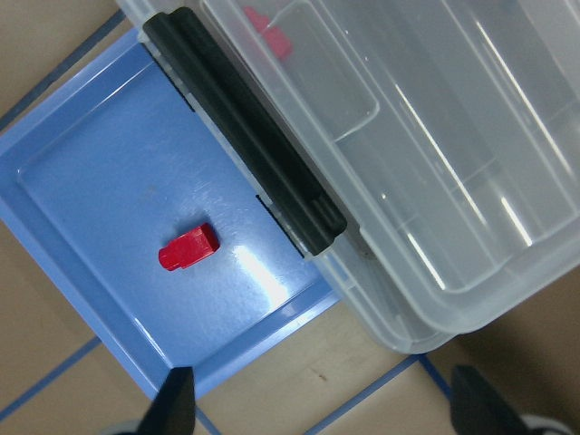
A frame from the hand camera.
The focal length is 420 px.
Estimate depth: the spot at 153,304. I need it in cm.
45.4cm

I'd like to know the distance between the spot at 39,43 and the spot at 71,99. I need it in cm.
7.5cm

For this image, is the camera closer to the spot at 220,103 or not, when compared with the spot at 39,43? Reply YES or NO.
YES

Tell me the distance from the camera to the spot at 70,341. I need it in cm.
46.2cm

